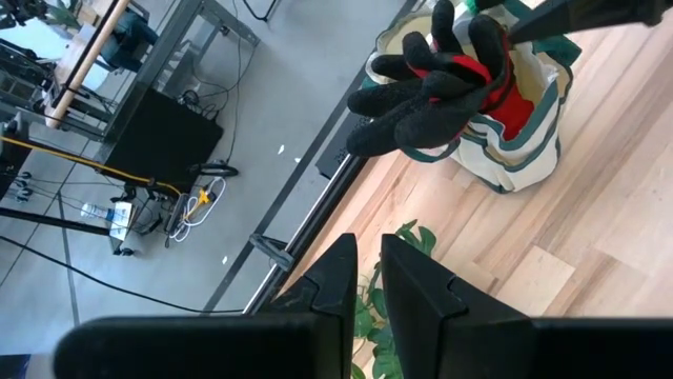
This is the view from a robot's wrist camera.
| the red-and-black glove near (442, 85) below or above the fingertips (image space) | above |
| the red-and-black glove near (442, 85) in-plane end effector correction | 6.9cm to the right and 4.3cm up |
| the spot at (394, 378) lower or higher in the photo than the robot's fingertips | lower |
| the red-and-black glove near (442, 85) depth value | 26.4cm |
